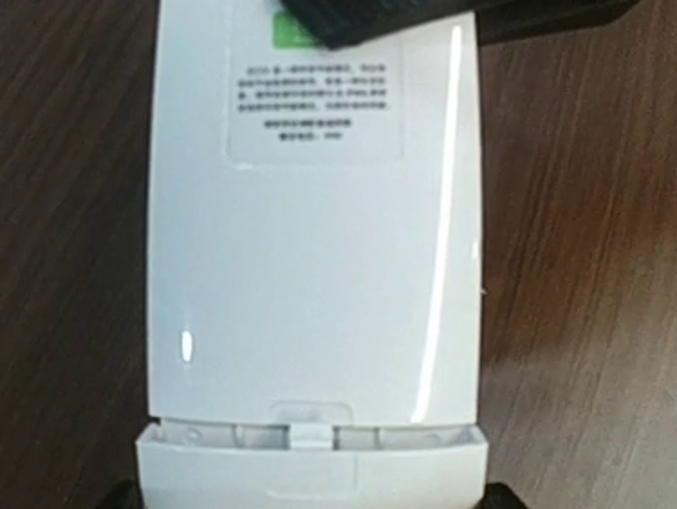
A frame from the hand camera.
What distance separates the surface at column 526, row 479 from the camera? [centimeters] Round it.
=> 23 cm
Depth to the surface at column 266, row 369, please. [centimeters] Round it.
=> 9 cm
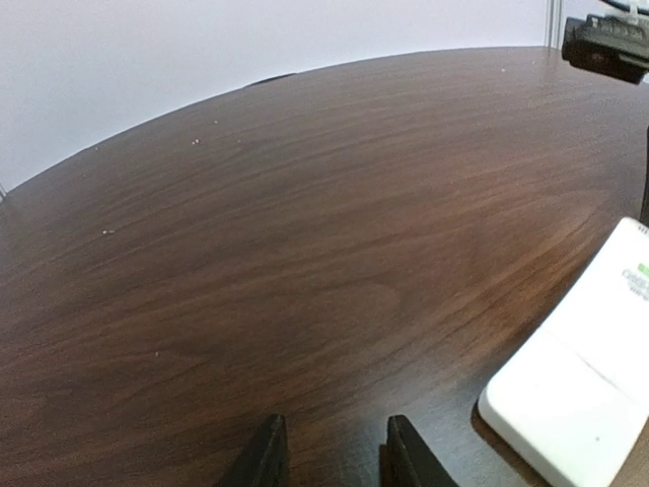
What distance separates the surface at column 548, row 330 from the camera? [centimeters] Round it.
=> 10 cm
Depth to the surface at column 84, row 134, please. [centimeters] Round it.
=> 42 cm
